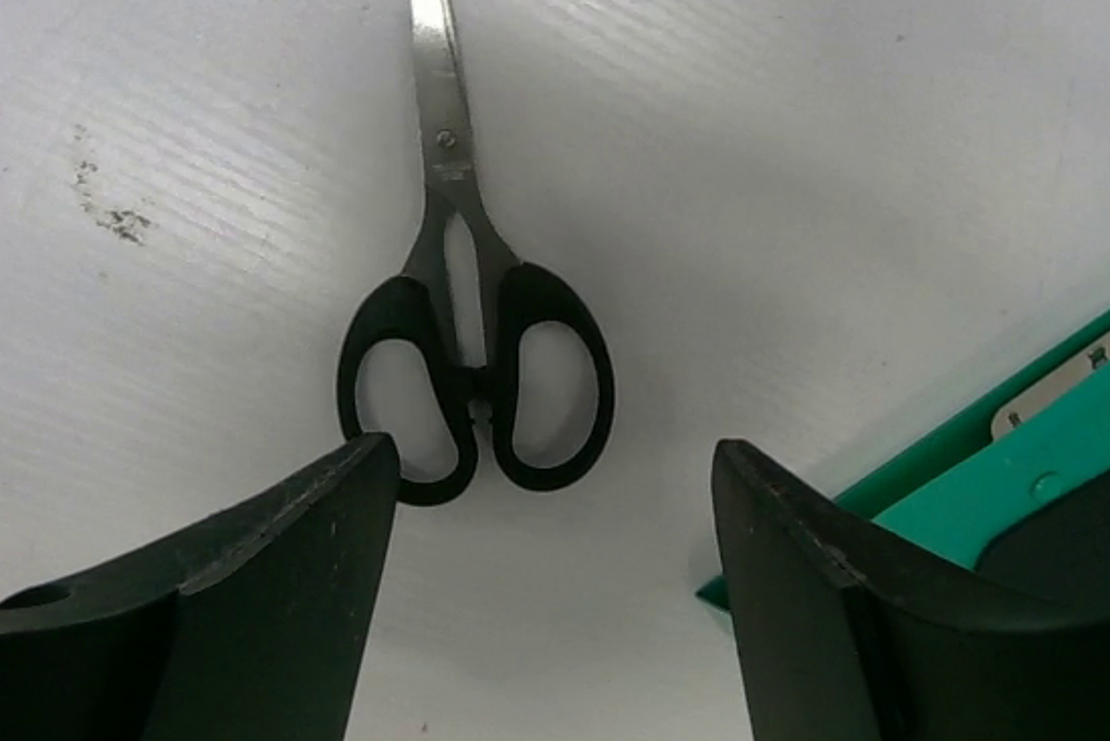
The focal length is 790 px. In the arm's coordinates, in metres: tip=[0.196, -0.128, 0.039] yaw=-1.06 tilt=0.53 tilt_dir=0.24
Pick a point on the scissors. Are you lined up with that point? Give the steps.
Scissors: pixel (410, 307)
Going straight down, the gripper lands at: (539, 394)
Gap right in the image ≈ -0.026 m
Gap up in the image ≈ 0.021 m
Image right, in the arm's axes = (cos(yaw), sin(yaw)) = (cos(-1.06), sin(-1.06)) = (0.489, -0.872)
Image up, in the arm's axes = (-sin(yaw), cos(yaw)) = (0.872, 0.489)
Move = gap right × image right + gap up × image up = -0.026 × (0.489, -0.872) + 0.021 × (0.872, 0.489) = (0.006, 0.033) m
Target = tip + move = (0.196, -0.128) + (0.006, 0.033) = (0.202, -0.095) m
Length of the move = √(0.006² + 0.033²) = 0.034 m
Lined up (within 0.02 m)? 0.034 ≥ 0.02, so no
